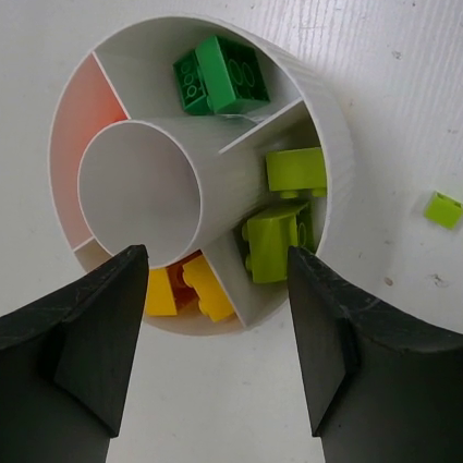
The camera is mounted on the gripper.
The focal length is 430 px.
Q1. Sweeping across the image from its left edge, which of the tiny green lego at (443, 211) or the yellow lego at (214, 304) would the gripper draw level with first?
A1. The yellow lego

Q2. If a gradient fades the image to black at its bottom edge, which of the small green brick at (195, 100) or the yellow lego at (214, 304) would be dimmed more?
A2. The yellow lego

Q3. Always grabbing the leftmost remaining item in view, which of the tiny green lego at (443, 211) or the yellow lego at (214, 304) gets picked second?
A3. The tiny green lego

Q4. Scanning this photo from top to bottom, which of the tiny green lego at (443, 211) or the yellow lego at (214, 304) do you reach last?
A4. The yellow lego

